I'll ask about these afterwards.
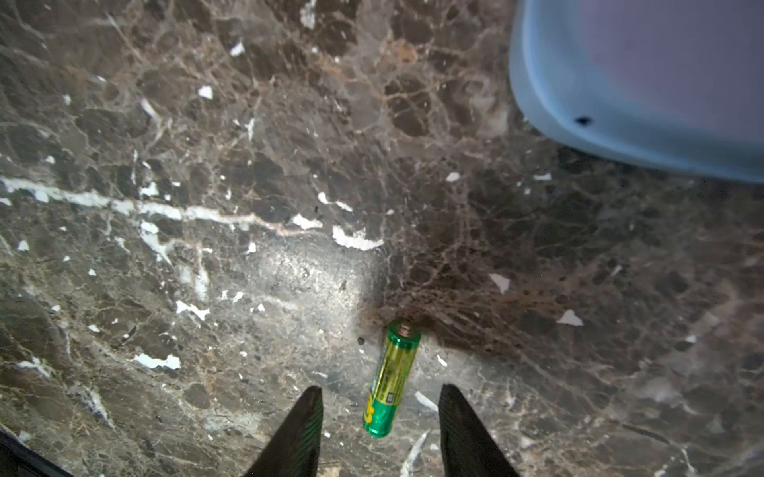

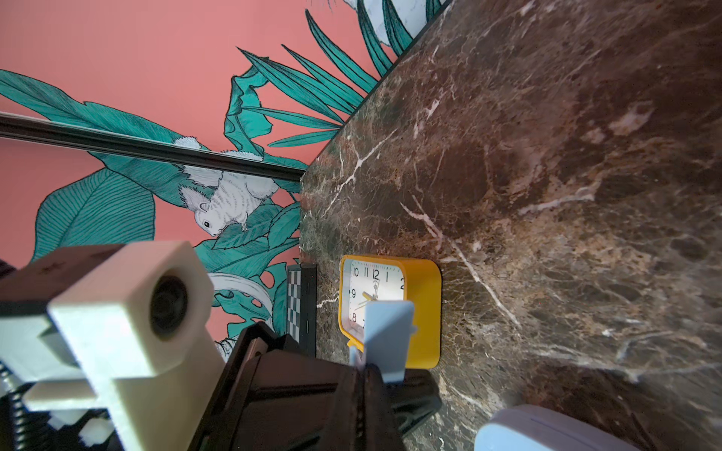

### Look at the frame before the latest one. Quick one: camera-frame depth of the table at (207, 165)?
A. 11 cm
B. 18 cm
A.

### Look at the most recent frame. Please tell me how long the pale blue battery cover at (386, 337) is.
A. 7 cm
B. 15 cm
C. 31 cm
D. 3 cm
D.

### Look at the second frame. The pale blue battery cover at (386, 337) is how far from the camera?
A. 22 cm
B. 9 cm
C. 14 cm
B.

